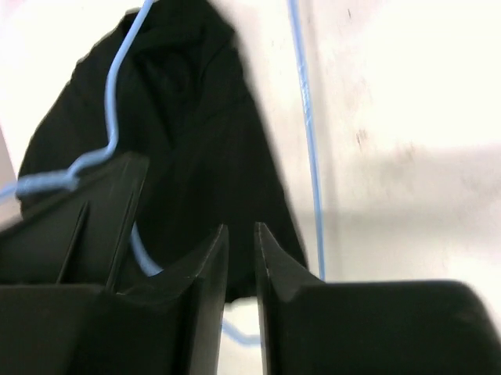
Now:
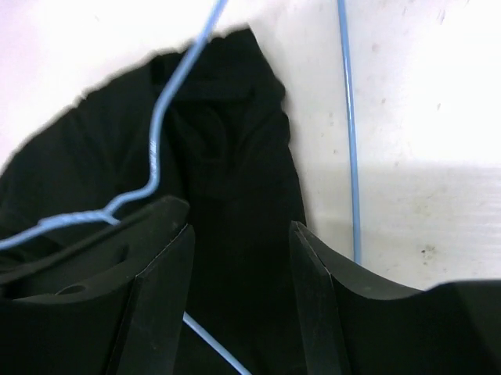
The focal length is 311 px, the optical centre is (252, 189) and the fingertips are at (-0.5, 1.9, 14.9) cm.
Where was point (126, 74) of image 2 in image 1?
[102, 41]
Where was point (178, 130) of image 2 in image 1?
[153, 77]
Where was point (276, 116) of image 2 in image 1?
[226, 49]
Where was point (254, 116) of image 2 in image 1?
[210, 52]
